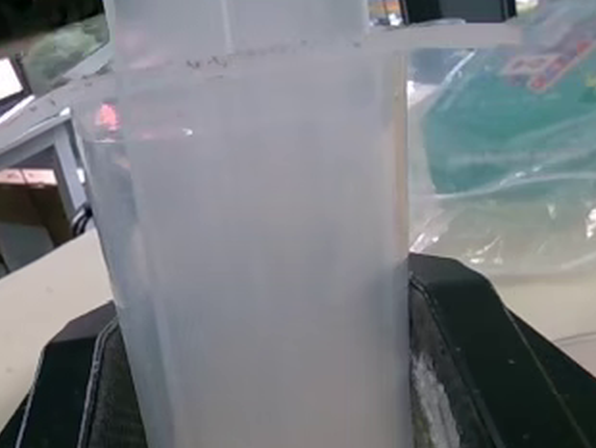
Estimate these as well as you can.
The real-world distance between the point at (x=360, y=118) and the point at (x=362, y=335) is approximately 0.022 m.
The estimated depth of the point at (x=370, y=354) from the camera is 0.081 m.
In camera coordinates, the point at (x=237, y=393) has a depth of 0.079 m.
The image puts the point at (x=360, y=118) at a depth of 0.076 m.
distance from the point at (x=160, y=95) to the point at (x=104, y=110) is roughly 0.006 m
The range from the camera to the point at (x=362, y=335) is 0.081 m.
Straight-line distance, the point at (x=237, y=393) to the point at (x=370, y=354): 0.015 m.
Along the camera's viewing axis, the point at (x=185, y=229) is 0.075 m out.
